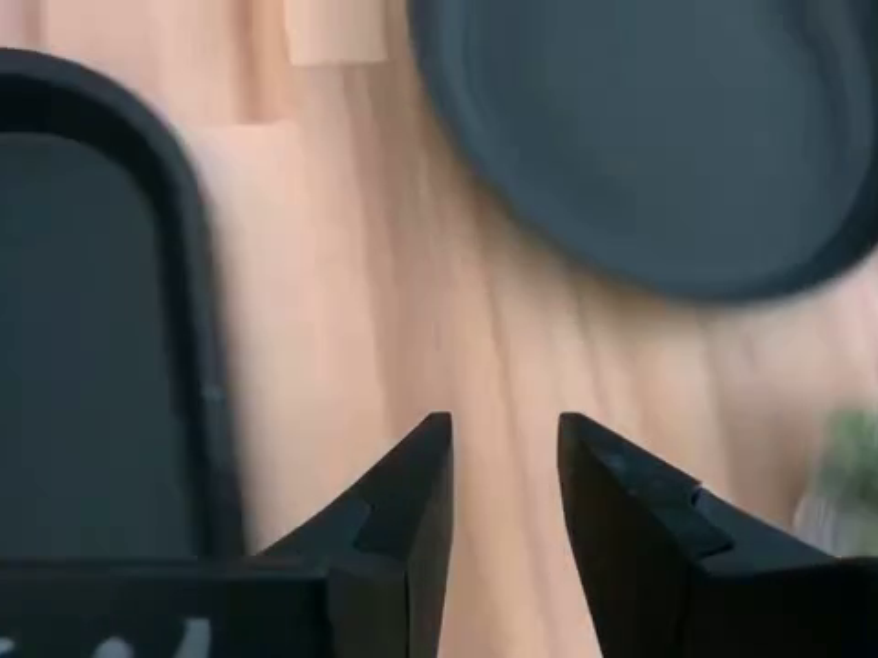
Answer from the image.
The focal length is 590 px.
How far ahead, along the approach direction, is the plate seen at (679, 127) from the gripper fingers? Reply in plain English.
The axial distance from the jaws to the plate seen at (679, 127) is 207 millimeters.

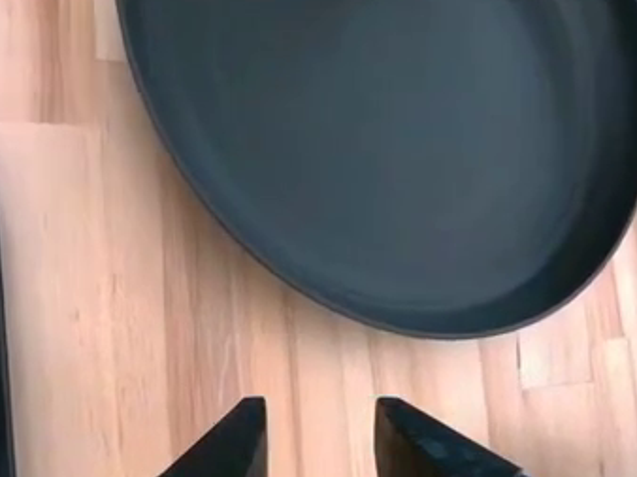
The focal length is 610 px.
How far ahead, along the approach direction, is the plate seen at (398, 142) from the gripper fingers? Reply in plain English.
The axial distance from the jaws to the plate seen at (398, 142) is 189 millimeters.

